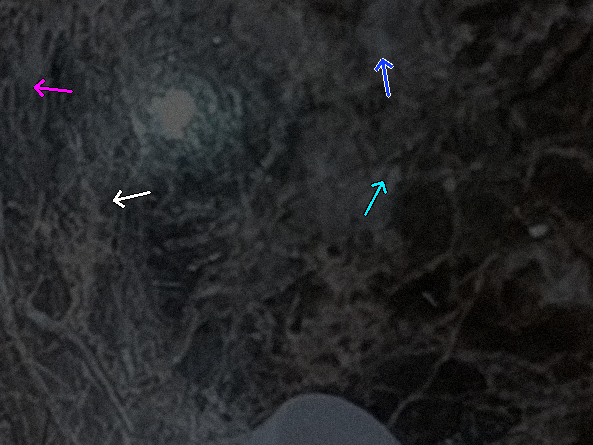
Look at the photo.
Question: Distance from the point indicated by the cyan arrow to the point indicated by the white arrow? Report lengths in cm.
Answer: About 4.0 centimetres

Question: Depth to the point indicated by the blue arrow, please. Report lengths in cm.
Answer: About 9.0 centimetres

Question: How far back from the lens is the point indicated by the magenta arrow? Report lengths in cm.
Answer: About 10.9 centimetres

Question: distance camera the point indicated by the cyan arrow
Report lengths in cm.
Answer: About 9.4 centimetres

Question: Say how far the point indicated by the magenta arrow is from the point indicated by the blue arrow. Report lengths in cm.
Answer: About 5.2 centimetres

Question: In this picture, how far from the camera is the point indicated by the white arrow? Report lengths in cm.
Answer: About 11.0 centimetres

